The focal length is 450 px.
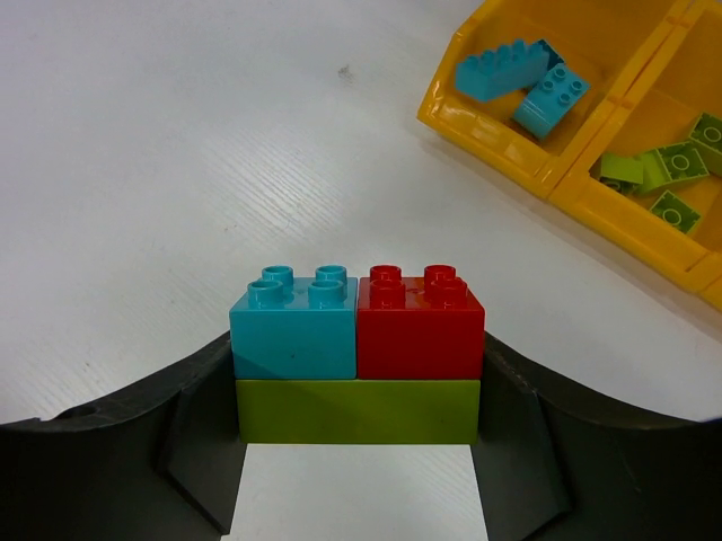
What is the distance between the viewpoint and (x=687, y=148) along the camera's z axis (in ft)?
1.124

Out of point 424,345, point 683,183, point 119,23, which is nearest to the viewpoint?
point 424,345

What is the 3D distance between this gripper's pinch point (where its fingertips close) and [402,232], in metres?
0.208

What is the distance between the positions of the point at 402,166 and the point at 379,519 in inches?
10.26

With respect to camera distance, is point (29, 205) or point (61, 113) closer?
point (29, 205)

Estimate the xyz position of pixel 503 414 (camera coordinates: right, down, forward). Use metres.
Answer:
(0.032, 0.032, 0.097)

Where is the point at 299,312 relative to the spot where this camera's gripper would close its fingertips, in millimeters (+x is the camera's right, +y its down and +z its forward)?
(-14, -10, -38)

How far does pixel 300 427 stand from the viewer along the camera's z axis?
0.385 feet

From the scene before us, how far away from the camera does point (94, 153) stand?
0.374 m

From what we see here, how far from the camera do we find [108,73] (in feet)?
1.312

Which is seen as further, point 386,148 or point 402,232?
point 386,148

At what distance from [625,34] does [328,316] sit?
395 millimetres

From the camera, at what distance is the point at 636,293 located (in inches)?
13.03

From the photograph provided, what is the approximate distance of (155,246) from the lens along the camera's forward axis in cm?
34.7

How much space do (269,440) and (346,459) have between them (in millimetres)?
197

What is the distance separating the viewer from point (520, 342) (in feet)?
1.053

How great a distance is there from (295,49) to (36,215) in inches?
10.34

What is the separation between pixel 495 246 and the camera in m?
0.344

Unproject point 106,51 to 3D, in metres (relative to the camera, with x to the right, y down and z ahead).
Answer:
(-0.233, -0.202, 0.408)

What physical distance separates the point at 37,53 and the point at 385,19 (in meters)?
0.325

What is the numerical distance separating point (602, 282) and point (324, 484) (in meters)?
0.250

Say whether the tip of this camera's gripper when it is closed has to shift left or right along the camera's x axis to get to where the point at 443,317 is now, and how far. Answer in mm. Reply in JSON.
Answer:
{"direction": "right", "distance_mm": 21}

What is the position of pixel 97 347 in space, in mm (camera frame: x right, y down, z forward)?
(-190, 58, 322)

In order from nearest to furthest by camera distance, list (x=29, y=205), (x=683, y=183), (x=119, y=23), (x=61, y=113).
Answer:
(x=683, y=183) < (x=29, y=205) < (x=61, y=113) < (x=119, y=23)

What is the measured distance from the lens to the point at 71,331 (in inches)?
12.85

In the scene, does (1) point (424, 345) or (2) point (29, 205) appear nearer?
(1) point (424, 345)

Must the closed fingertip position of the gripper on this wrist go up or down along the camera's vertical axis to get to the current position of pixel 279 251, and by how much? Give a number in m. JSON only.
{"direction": "up", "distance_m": 0.034}
